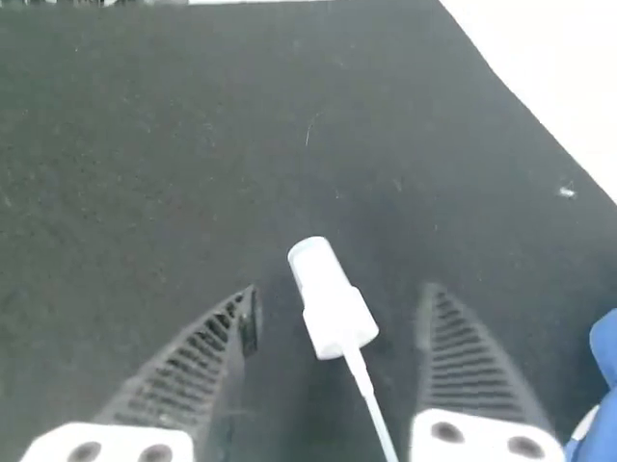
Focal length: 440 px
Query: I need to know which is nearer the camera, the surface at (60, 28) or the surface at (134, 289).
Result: The surface at (134, 289).
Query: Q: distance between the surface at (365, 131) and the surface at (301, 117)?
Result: 3.7 centimeters.
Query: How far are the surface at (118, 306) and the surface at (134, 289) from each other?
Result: 0.8 centimeters.
